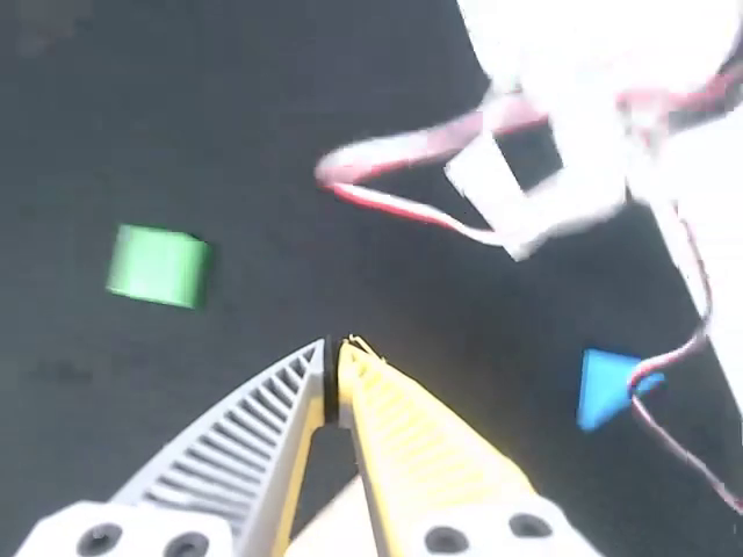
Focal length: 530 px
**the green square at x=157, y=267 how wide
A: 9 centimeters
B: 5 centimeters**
B

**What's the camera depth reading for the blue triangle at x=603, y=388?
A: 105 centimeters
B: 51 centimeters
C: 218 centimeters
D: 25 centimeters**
D

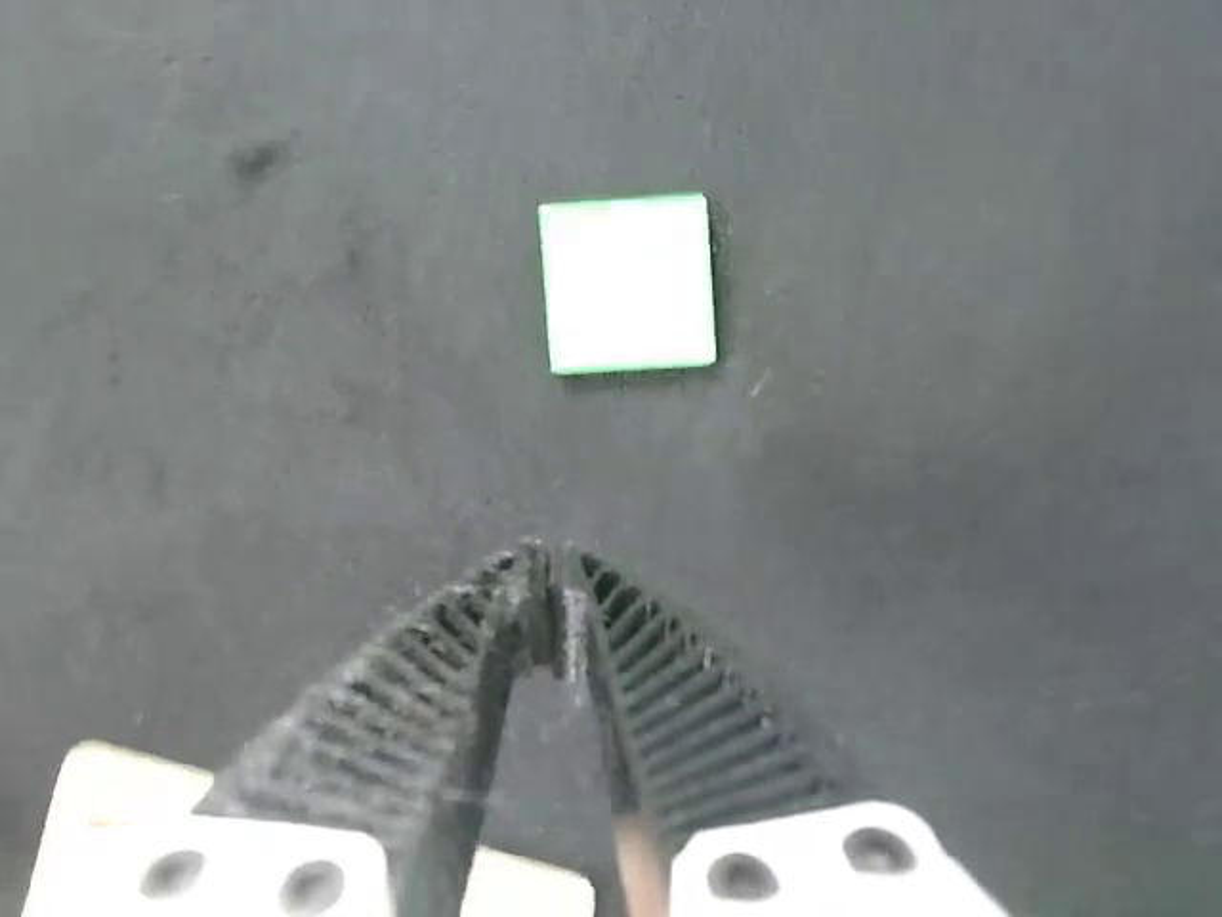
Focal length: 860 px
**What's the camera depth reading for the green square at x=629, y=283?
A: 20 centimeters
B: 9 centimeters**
A

